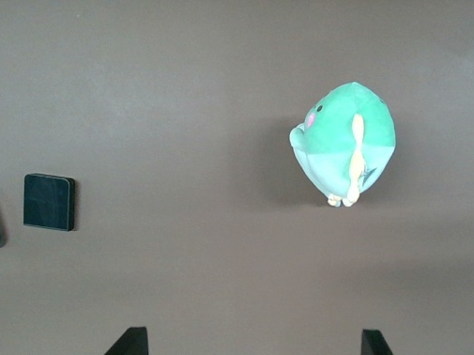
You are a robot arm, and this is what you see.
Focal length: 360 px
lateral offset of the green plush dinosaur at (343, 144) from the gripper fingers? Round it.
8 cm right.
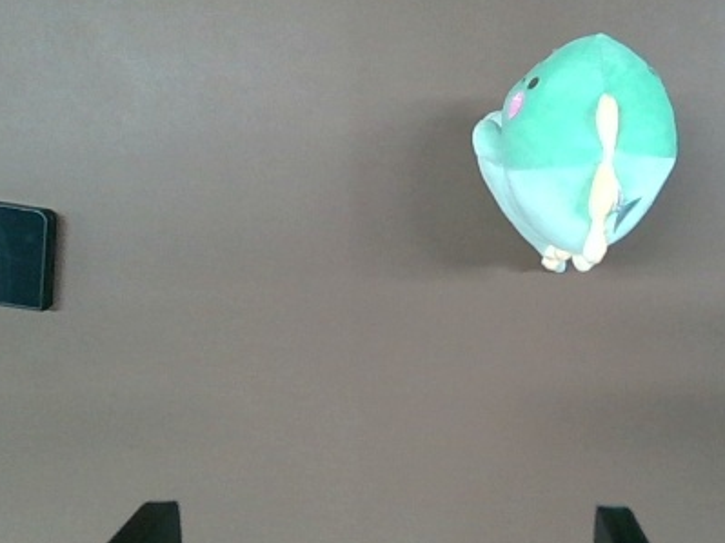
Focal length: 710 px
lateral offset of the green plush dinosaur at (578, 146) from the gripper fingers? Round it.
9 cm right.
